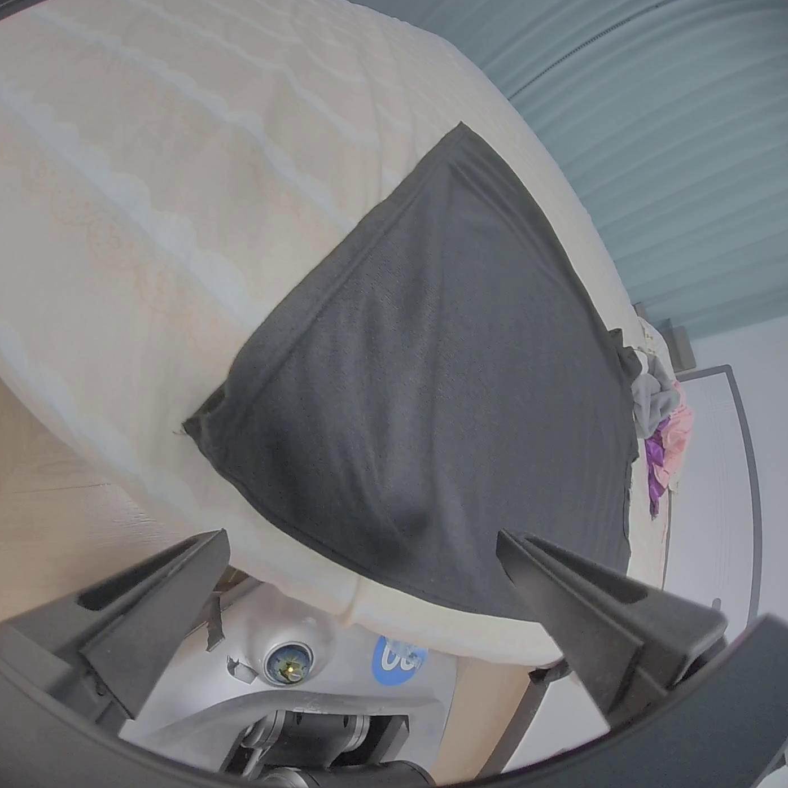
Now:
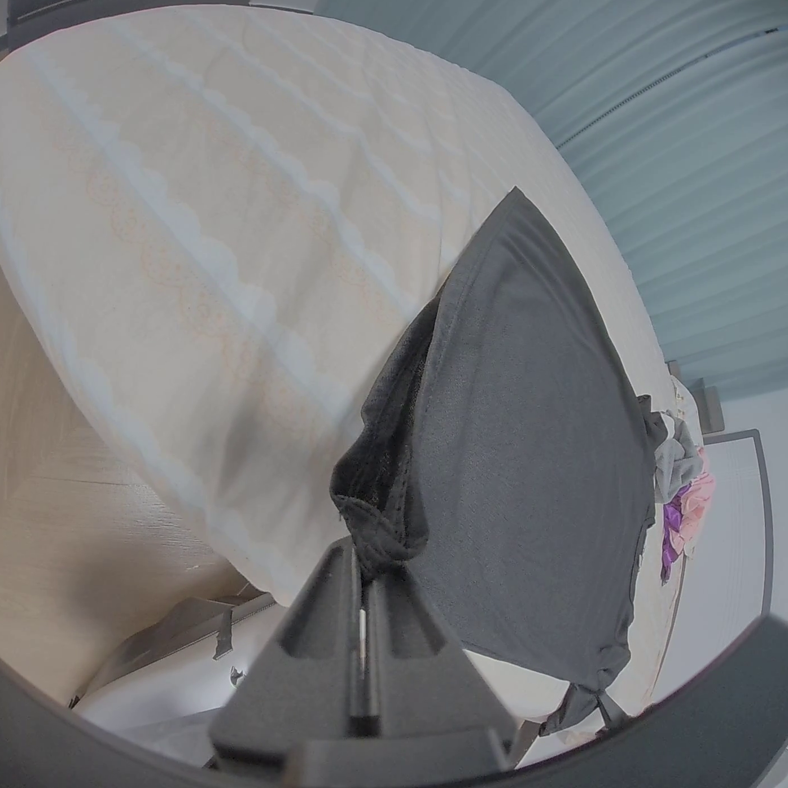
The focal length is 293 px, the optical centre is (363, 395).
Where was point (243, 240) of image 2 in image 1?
[157, 171]
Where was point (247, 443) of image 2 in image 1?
[173, 385]
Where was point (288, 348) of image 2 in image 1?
[212, 274]
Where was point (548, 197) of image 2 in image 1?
[497, 136]
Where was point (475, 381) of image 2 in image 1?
[434, 302]
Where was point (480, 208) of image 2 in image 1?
[423, 138]
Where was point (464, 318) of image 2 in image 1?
[415, 236]
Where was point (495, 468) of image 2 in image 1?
[469, 395]
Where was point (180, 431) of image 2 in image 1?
[98, 381]
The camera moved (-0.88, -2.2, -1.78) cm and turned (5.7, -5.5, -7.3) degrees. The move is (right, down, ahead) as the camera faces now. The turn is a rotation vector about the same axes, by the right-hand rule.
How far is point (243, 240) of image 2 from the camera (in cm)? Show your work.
Same point in image 1: (157, 171)
Lens distortion: too large to triangulate
Depth ≈ 12.5 cm
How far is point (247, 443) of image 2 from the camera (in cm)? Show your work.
Same point in image 1: (173, 385)
Lens distortion: too large to triangulate
Depth ≈ 11.6 cm
